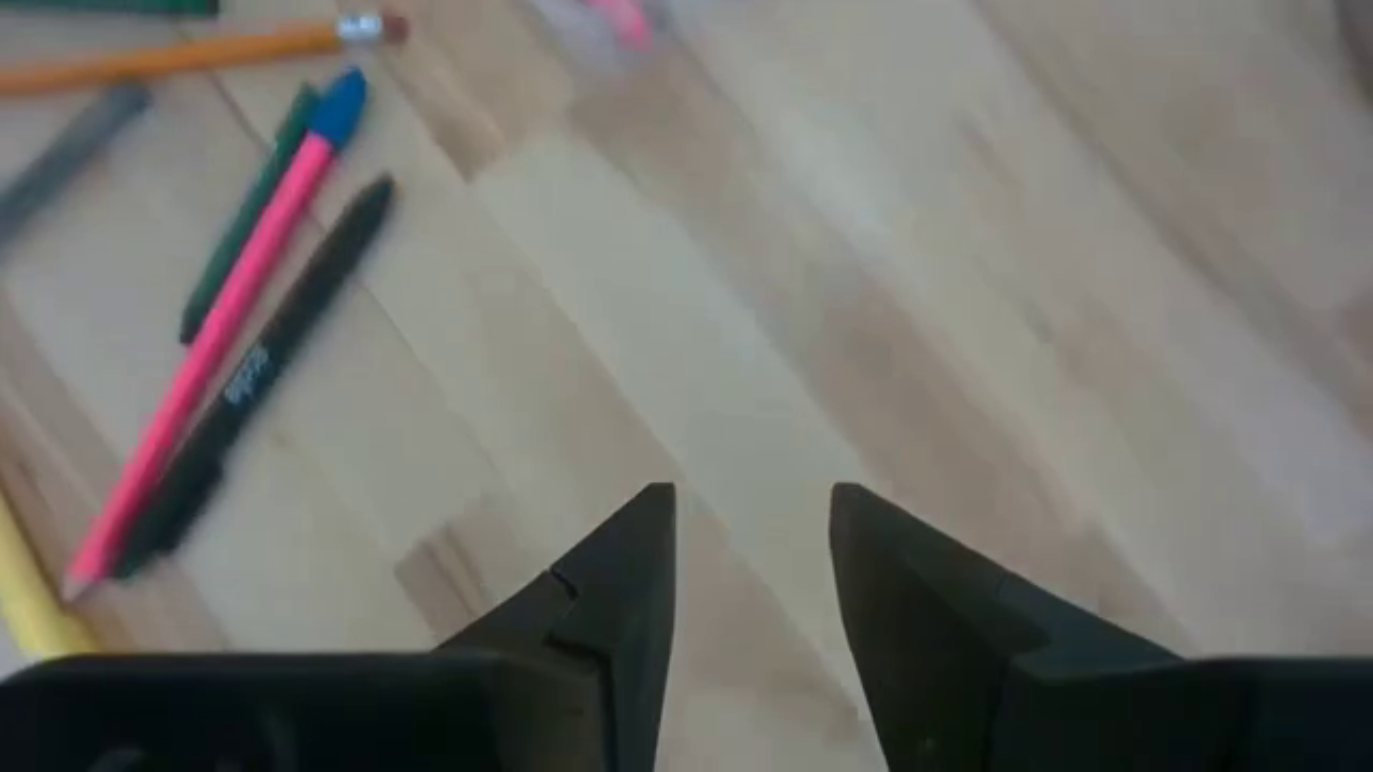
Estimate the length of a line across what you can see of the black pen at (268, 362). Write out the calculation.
Physical size ≈ 14.4 cm
Edges: (124, 578), (390, 180)
Size in the image = √((390 − 124)² + (578 − 180)²) = 479 px
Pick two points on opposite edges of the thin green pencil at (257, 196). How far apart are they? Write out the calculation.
Physical size ≈ 8.7 cm
Edges: (181, 340), (314, 90)
Size in the image = √((314 − 181)² + (340 − 90)²) = 283 px
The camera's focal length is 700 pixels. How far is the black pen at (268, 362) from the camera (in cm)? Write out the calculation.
Depth = focal length × physical size / size in the image = 700 × 14.4 / 479 = 21.0 cm
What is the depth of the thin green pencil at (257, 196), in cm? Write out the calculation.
Depth = focal length × physical size / size in the image = 700 × 8.7 / 283 = 21.5 cm
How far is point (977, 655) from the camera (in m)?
0.063
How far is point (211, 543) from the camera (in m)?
0.211
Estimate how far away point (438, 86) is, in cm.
21.7
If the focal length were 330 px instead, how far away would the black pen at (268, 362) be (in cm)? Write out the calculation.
Depth = focal length × physical size / size in the image = 330 × 14.4 / 479 = 9.9 cm
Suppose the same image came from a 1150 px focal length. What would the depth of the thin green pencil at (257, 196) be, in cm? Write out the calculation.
Depth = focal length × physical size / size in the image = 1150 × 8.7 / 283 = 35.4 cm
